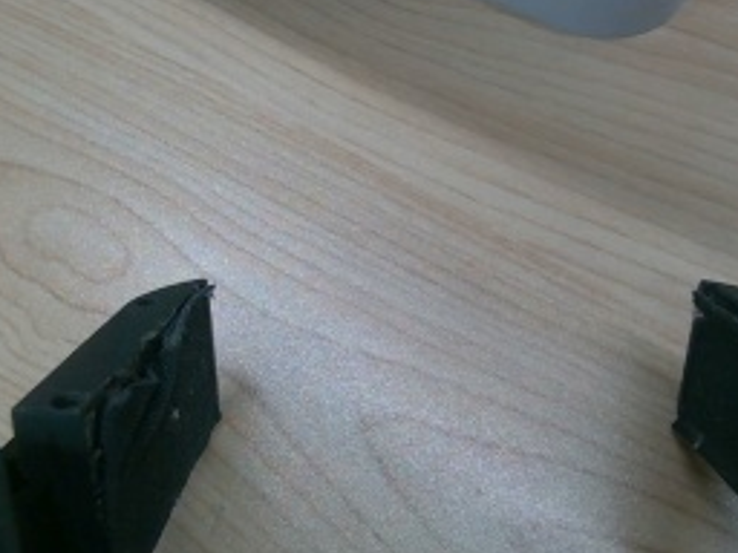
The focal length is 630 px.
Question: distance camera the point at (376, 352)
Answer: The point at (376, 352) sits about 0.106 metres away.

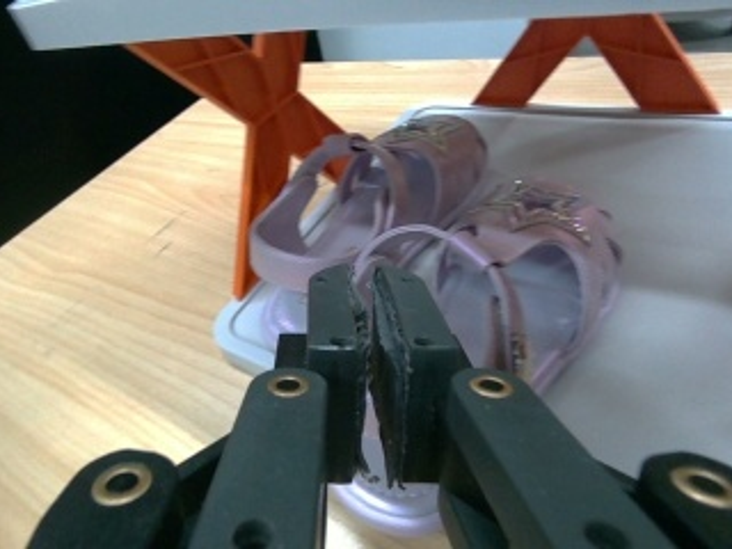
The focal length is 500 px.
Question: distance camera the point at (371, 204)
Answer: The point at (371, 204) sits about 0.230 metres away.

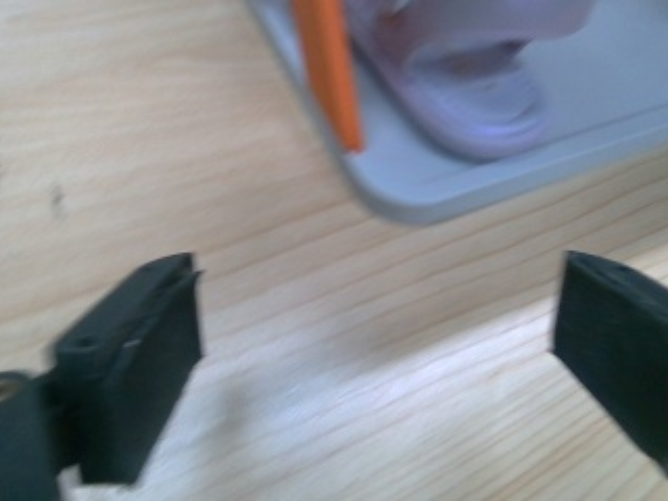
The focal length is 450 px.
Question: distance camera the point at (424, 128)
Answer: The point at (424, 128) sits about 0.166 metres away.

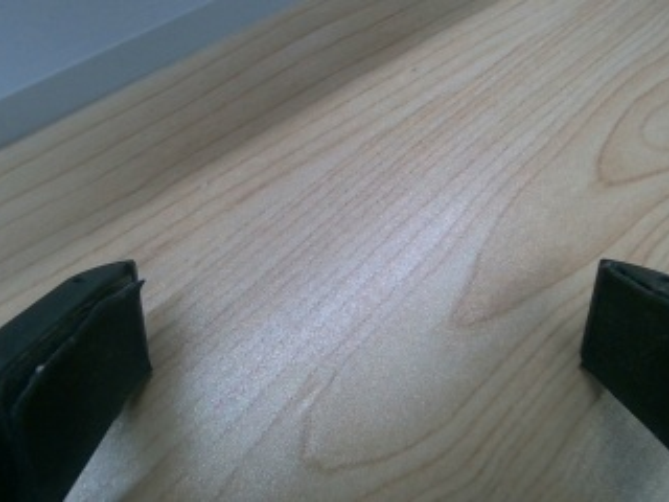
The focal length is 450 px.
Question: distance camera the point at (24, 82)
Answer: The point at (24, 82) sits about 0.111 metres away.

